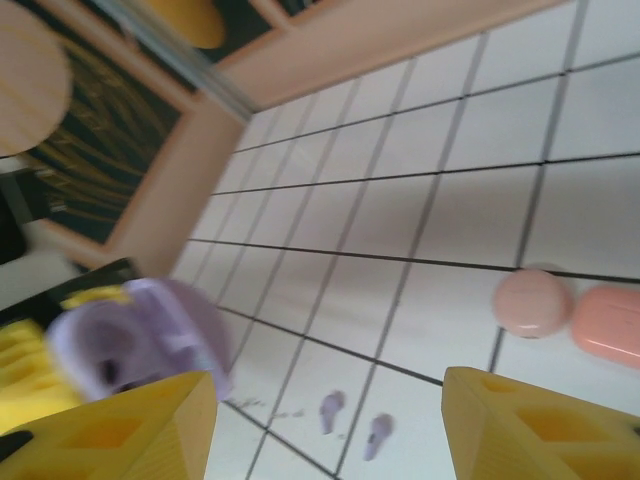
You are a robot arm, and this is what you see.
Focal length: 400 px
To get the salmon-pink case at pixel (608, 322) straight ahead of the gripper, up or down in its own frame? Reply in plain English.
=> In the tool frame, pointing straight at the salmon-pink case at pixel (608, 322) requires the gripper to move down.
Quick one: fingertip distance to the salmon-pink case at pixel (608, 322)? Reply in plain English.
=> The gap between the jaw tips and the salmon-pink case at pixel (608, 322) is about 22.0 centimeters.
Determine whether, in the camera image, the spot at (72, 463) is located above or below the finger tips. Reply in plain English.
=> In the camera image, the spot at (72, 463) is below the finger tips.
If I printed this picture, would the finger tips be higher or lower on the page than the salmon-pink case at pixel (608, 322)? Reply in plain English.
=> In the picture, the finger tips appear lower than the salmon-pink case at pixel (608, 322).
